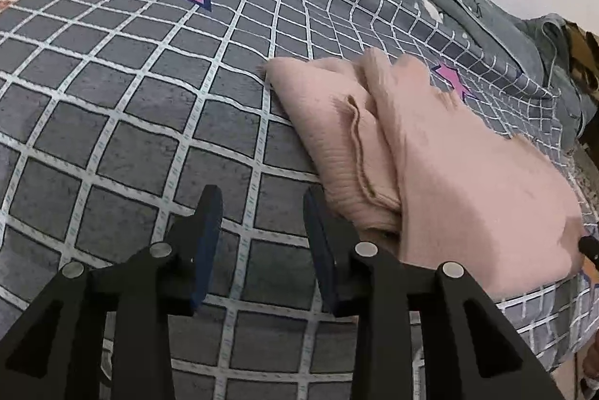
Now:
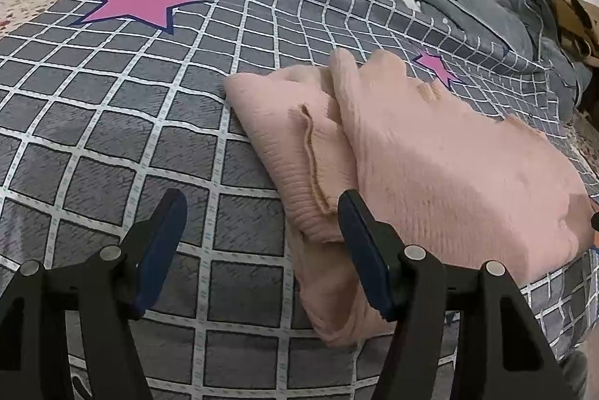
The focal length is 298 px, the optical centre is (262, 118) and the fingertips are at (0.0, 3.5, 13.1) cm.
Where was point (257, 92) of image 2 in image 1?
[302, 77]
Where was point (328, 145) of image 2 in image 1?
[371, 136]
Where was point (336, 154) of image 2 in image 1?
[377, 146]
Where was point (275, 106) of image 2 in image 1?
[320, 93]
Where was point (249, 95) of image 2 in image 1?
[294, 79]
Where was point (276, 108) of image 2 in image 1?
[321, 95]
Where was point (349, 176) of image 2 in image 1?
[388, 168]
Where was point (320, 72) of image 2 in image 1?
[353, 67]
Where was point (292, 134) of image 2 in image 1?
[338, 122]
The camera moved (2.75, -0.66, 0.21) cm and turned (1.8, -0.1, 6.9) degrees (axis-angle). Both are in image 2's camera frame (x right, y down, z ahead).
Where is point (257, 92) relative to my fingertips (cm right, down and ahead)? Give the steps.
In image 1: (302, 77)
Lens distortion: small
Corrected for the turn = (302, 77) rotated by (-1.8, 0.1, -6.9) degrees = (298, 82)
Shift in x = 298 − 257 = 41 px
Pixels from centre = 298 − 262 = 36 px
Depth = (focal length × move right − pixels from centre × move ahead) ÷ shift = (298 × 2.75 − 36 × 0.21) ÷ 41 = (819.5 − 7.56) ÷ 41 = 811.94 ÷ 41 = 19.8 cm
Right of the camera = (x − centre x) × depth ÷ focal length = (257 − 262) × 19.8 ÷ 298 = -0.3 cm
Down from the camera = (y − centre y) × depth ÷ focal length = (92 − 118) × 19.8 ÷ 298 = -1.7 cm
Offset = (right, down, depth) − fingertips = (-0.3, -1.7, 19.8) − (0.0, 3.5, 13.1) = (-0.3, -5.2, 6.7) cm
If I closed now, would that point be between the fingertips? no
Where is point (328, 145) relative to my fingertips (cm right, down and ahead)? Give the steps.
In image 1: (371, 136)
Lens distortion: too large to triangulate
Depth by eye ≈ 16.0 cm
Right of the camera = (x − centre x) × depth ÷ focal length = (328 − 262) × 16.0 ÷ 298 = 3.5 cm
Down from the camera = (y − centre y) × depth ÷ focal length = (145 − 118) × 16.0 ÷ 298 = 1.4 cm
Offset = (right, down, depth) − fingertips = (3.5, 1.4, 16.0) − (0.0, 3.5, 13.1) = (3.5, -2.1, 2.9) cm
If I closed now, would that point be between the fingertips? no
